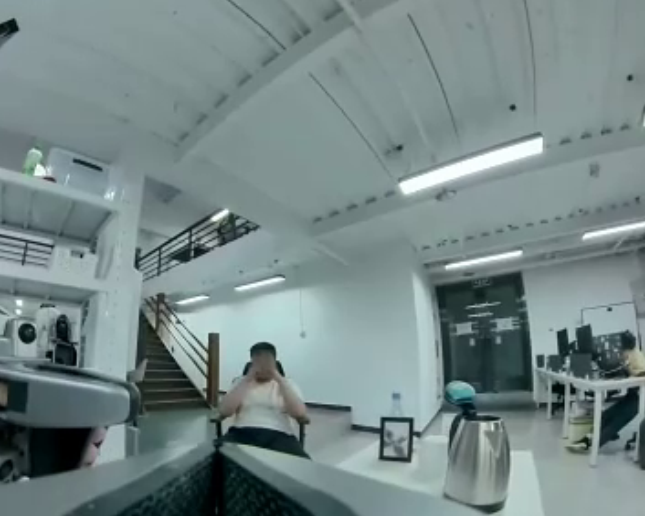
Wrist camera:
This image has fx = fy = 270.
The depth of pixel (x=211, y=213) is 547.3 cm.
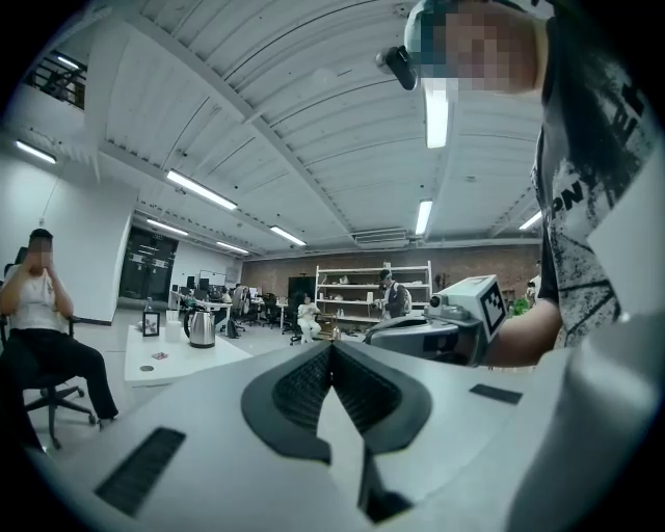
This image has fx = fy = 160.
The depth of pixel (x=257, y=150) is 170.2 cm.
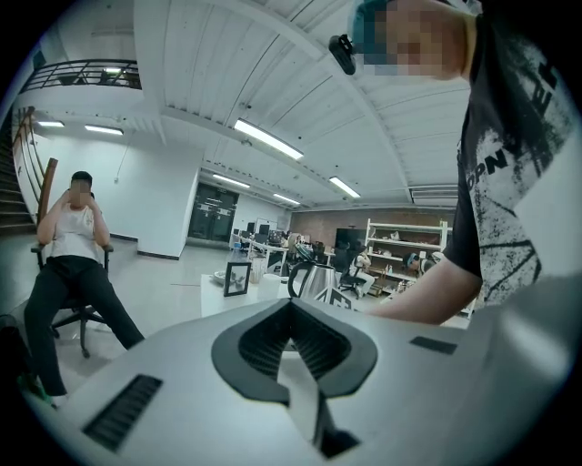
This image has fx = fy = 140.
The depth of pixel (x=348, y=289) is 294.2 cm.
